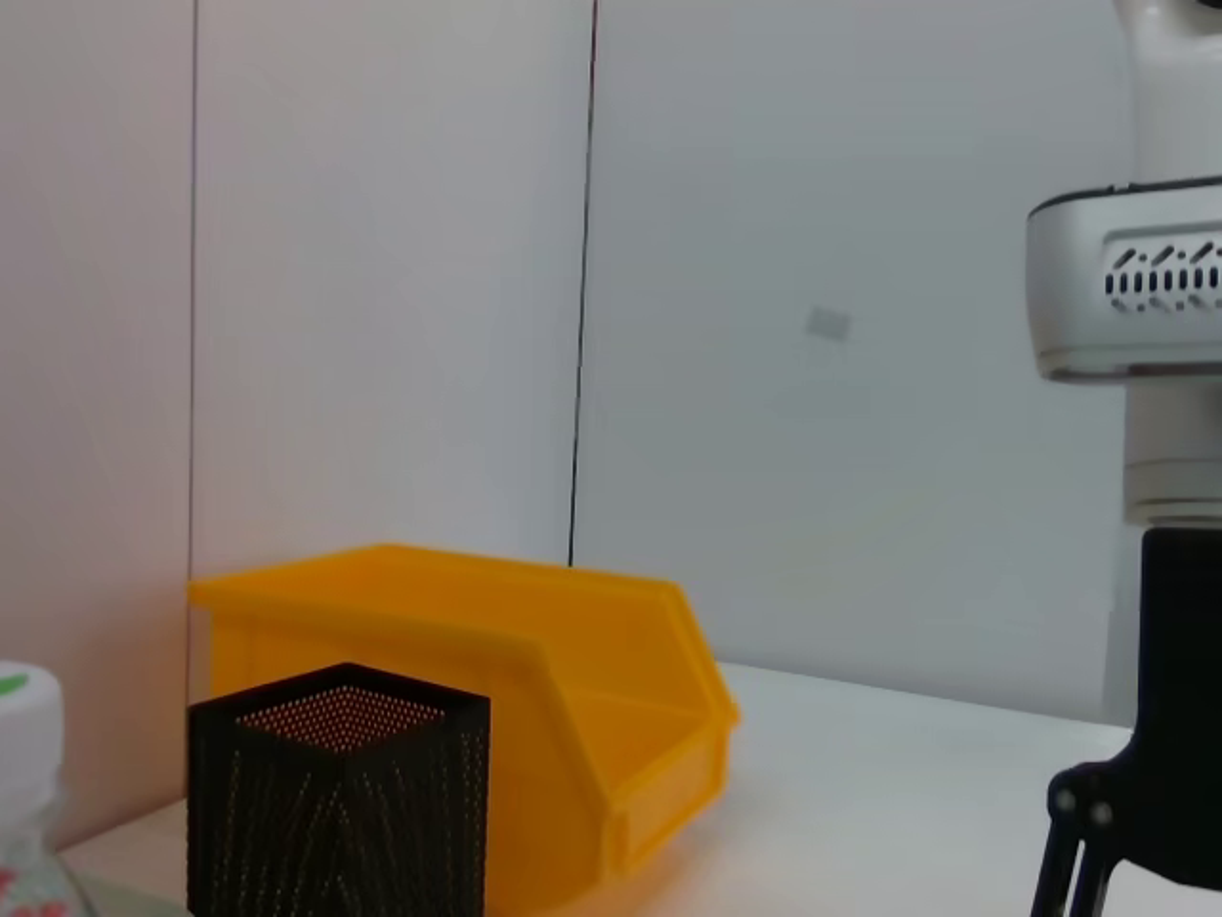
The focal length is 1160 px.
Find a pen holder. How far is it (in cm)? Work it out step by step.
Location: (337, 797)
Endpoints: (189, 790), (487, 790)
Size in the image = 487 - 189 = 298 px
Physical size ≈ 9.6 cm
Depth = focal length * physical size / size in the image = 1160 * 9.6 / 298 = 37.4 cm
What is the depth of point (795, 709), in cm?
77.2
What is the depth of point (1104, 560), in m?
0.790
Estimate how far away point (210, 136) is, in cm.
57.2
